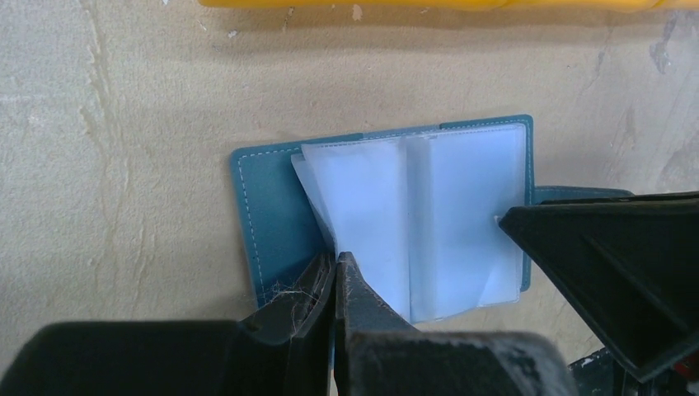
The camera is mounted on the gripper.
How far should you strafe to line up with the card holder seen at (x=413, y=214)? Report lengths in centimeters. It comes to 3.6cm right.
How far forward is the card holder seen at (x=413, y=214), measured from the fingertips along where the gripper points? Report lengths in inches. 1.1in more.
